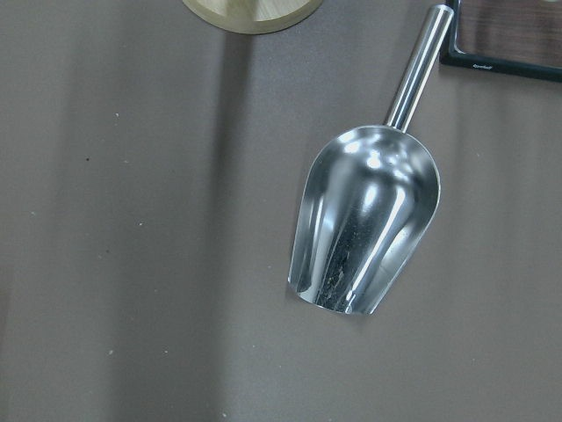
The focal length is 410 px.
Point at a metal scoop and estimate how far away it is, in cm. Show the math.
Location: (371, 195)
Opposite edges: (340, 135), (439, 185)
Size in the image = sqrt((439 - 340)**2 + (185 - 135)**2) = 111 px
Real size ~ 8.2 cm
Distance from the camera = focal length * real size / size in the image = 410 * 8.2 / 111 = 30.3 cm
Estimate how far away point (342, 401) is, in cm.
33.0
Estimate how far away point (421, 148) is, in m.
0.29
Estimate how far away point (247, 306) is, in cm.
33.1
